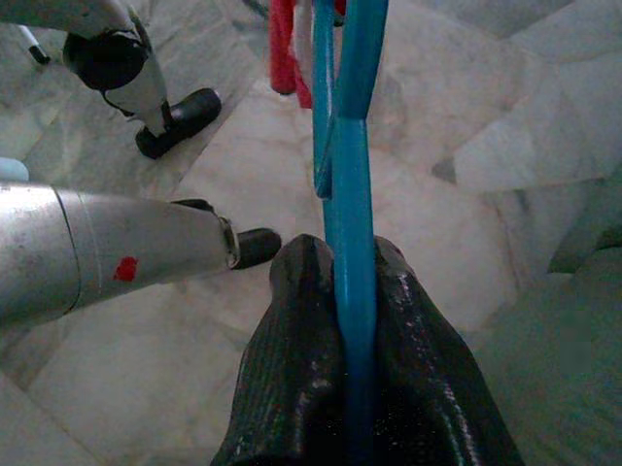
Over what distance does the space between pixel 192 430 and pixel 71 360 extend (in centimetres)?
26.2

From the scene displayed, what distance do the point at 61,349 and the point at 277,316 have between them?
83.0 cm

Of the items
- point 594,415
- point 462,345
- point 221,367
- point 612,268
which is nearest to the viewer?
point 462,345

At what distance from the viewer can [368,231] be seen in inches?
2.74

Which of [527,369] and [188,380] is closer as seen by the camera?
[527,369]

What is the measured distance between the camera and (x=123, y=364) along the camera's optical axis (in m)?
0.712

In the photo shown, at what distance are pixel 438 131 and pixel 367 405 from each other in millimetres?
731

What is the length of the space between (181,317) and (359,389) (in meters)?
0.702

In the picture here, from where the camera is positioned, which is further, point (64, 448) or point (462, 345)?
point (64, 448)

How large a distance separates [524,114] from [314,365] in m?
0.808

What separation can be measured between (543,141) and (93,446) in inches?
38.87

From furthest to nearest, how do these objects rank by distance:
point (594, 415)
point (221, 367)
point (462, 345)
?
point (221, 367) → point (594, 415) → point (462, 345)

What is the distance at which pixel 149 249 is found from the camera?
28.5cm

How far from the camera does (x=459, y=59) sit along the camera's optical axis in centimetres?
73.5

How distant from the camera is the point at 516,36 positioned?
2.410 ft

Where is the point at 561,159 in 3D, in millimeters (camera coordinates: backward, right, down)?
(-707, 458, -129)

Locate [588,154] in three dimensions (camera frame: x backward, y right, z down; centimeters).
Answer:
(-70.5, 50.6, -13.7)

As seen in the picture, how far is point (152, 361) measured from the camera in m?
0.708

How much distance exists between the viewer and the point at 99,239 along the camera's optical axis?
0.803 ft

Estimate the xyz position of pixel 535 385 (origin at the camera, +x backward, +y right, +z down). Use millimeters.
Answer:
(-377, 219, 151)

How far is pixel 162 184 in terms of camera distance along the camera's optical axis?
0.740 meters

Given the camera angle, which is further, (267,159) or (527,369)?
(267,159)

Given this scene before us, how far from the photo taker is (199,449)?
0.686 m
